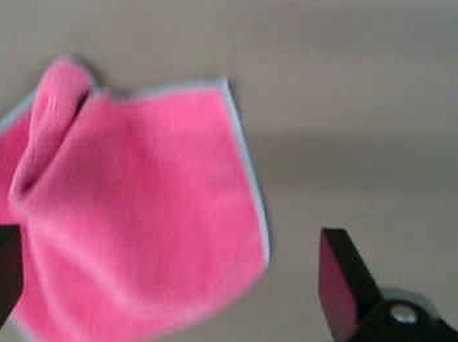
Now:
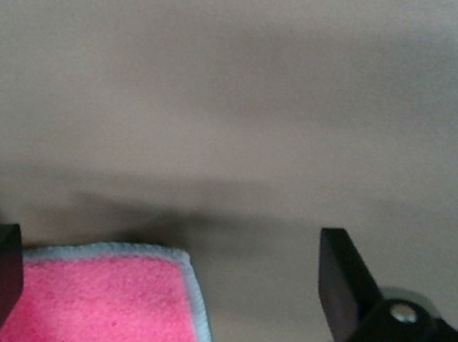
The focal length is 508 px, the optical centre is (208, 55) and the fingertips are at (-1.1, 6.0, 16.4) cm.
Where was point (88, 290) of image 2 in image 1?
[165, 116]
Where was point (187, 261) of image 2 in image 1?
[226, 87]
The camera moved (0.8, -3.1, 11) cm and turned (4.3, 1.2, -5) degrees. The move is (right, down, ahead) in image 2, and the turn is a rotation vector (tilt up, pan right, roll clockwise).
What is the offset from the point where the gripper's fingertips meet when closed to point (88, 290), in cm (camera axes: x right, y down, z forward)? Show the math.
Same point in image 1: (165, 116)
Lens distortion: small
With the camera's turn undone = (165, 116) rotated by (-4.3, -1.2, 5) degrees = (147, 151)
Disparity in y = 151 - 290 = -139 px
Pixels from centre = 151 - 55 = 96 px
Depth = (focal length * move down - pixels from centre * move ahead) / disparity = (508 * (-3.1) - 96 * 11) / (-139) = (-1574.8 - 1056) / (-139) = -2630.8 / (-139) = 18.9 cm
Right of the camera = (x - centre x) * depth / focal length = (88 - 208) * 18.9 / 508 = -4.5 cm
Down from the camera = (y - centre y) * depth / focal length = (290 - 55) * 18.9 / 508 = 8.7 cm
Offset = (right, down, depth) - fingertips = (-4.5, 8.7, 18.9) - (-1.1, 6.0, 16.4) = (-3.4, 2.7, 2.5) cm
If I closed now, would that point be between the fingertips? no
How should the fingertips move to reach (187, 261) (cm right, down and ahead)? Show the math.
Same point in image 1: (226, 87)
Lens distortion: small
With the camera's turn undone = (226, 87) rotated by (-4.3, -1.2, 5) degrees = (211, 126)
Disparity in y = 126 - 261 = -135 px
Pixels from centre = 126 - 55 = 71 px
Depth = (focal length * move down - pixels from centre * move ahead) / disparity = (508 * (-3.1) - 71 * 11) / (-135) = (-1574.8 - 781) / (-135) = -2355.8 / (-135) = 17.5 cm
Right of the camera = (x - centre x) * depth / focal length = (187 - 208) * 17.5 / 508 = -0.7 cm
Down from the camera = (y - centre y) * depth / focal length = (261 - 55) * 17.5 / 508 = 7.1 cm
Offset = (right, down, depth) - fingertips = (-0.7, 7.1, 17.5) - (-1.1, 6.0, 16.4) = (0.4, 1.1, 1.1) cm
If I closed now, would that point be between the fingertips? maybe
